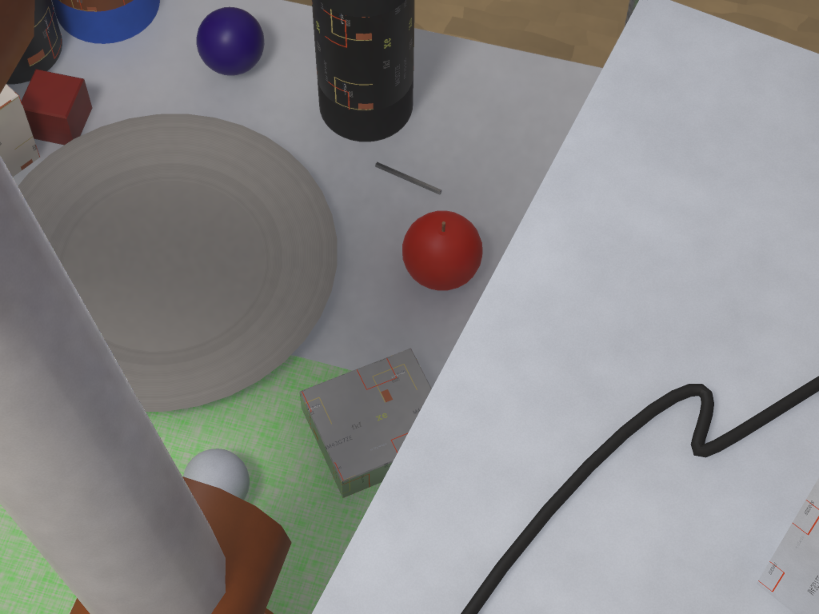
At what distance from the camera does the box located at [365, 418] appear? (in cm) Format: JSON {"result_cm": 107.4}
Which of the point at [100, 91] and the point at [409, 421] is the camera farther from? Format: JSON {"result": "point at [100, 91]"}
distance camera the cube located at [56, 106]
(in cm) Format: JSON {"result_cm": 119.3}
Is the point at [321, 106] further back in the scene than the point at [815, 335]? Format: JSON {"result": true}
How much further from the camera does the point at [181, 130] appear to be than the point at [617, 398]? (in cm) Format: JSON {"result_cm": 46.2}
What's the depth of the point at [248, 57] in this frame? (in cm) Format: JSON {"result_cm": 122.7}
